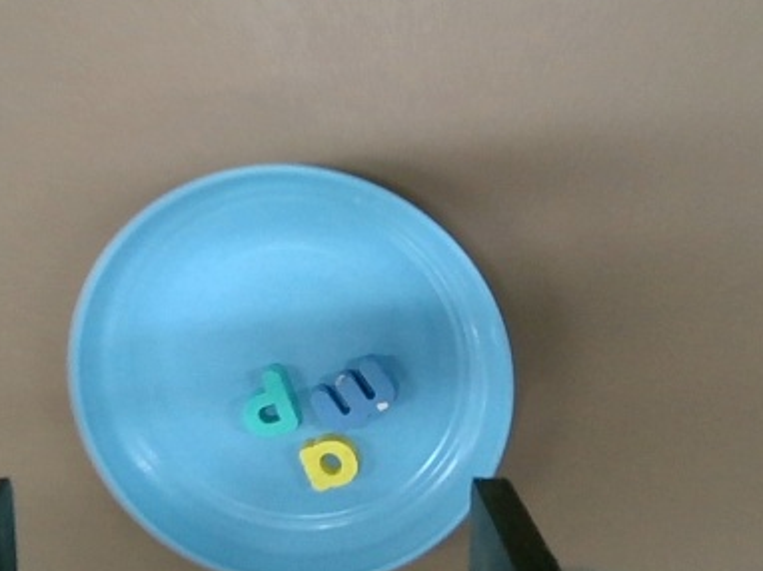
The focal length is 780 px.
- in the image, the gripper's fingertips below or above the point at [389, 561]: above
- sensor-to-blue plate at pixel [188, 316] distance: 14.2 in
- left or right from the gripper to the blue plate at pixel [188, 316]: left
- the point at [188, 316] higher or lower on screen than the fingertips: higher
